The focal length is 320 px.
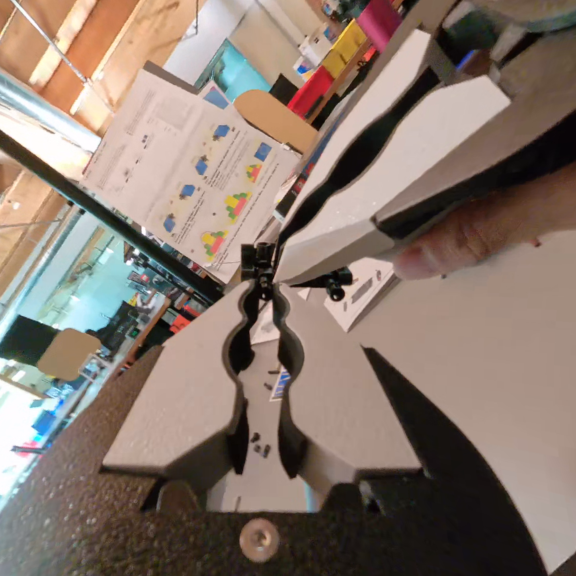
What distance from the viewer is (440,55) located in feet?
0.389

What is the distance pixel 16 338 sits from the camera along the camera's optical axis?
1645mm

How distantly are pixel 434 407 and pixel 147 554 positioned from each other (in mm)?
67

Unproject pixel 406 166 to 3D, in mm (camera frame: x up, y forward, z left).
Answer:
(34, 102, -34)

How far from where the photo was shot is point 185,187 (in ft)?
2.183

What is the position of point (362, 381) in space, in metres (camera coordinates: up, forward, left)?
(-0.025, 0.084, -0.019)

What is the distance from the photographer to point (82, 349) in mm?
1839

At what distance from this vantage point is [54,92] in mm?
4560

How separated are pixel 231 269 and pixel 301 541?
0.607m

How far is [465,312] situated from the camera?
29.9 cm

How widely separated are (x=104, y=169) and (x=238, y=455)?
0.805m

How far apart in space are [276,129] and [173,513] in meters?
0.686

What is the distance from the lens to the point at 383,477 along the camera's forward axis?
6.2 cm

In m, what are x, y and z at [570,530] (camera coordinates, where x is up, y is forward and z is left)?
(-0.124, 0.162, -0.142)

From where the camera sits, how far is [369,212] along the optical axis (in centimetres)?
10.6

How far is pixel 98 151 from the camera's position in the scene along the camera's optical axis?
72.2cm

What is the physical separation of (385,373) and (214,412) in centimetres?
4.7
